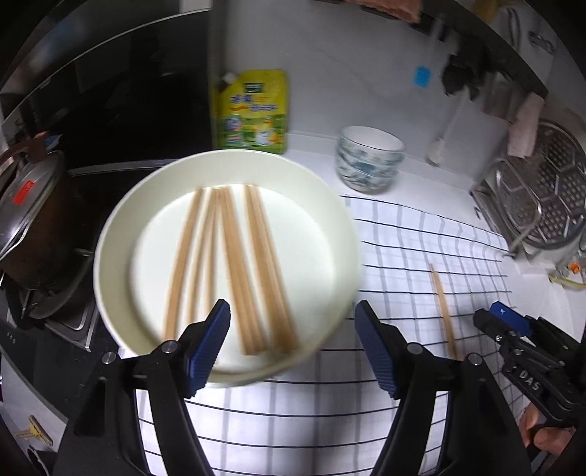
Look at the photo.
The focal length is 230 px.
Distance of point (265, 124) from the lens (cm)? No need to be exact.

38 cm

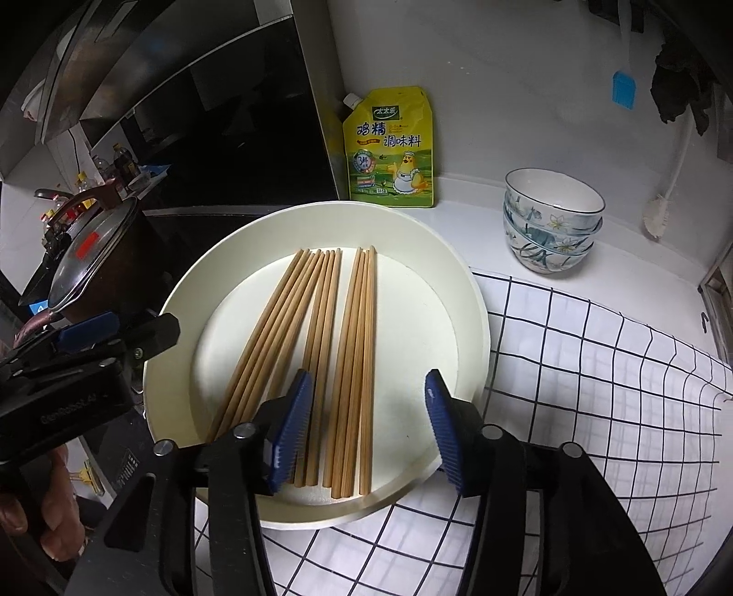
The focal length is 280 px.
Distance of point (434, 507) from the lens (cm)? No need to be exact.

18 cm

